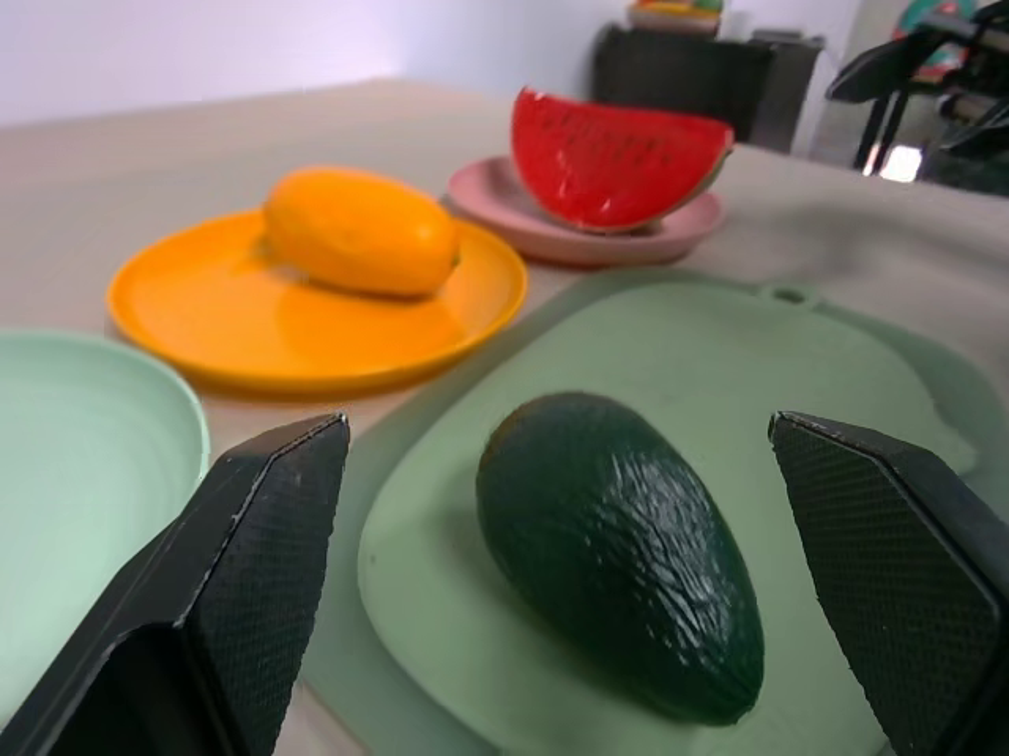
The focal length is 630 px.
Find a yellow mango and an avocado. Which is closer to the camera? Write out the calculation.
Yellow mango: pixel (355, 229), depth ≈ 30.5 cm
Avocado: pixel (607, 534), depth ≈ 13.7 cm
Compare the depths: 13.7 < 30.5
Closer: avocado
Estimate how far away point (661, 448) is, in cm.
15.5
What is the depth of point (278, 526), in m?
0.073
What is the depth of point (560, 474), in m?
0.146
